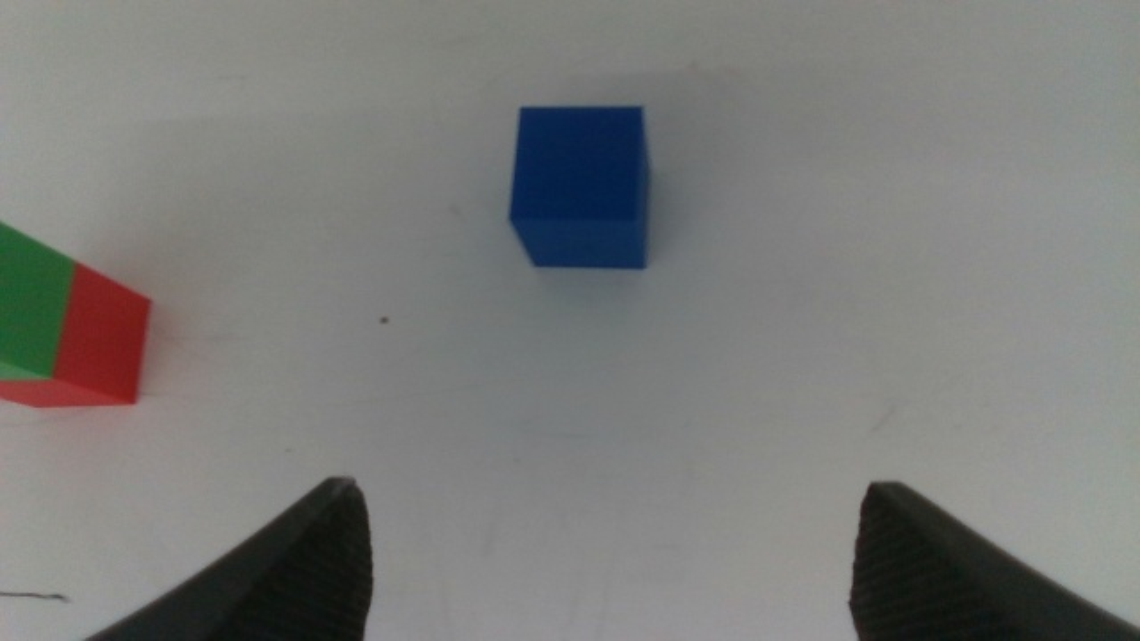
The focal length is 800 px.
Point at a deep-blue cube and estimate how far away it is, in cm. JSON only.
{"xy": [583, 187], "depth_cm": 31.6}
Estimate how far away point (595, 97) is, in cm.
38.4
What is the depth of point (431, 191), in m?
0.387
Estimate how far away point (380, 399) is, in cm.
36.0
